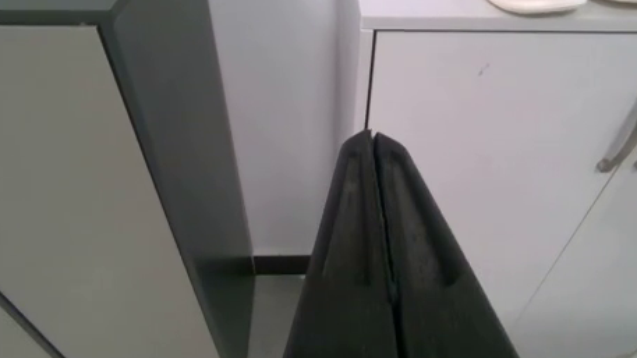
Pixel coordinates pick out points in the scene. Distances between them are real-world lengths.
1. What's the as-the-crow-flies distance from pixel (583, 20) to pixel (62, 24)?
33.6 centimeters
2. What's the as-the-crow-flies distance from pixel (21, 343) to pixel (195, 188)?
34.4 centimeters
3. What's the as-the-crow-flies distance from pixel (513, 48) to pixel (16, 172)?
40.1 centimeters
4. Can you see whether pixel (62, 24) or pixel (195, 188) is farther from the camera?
pixel (195, 188)
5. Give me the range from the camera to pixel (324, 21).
55.1 centimeters
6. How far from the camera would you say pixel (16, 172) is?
38.5 centimeters
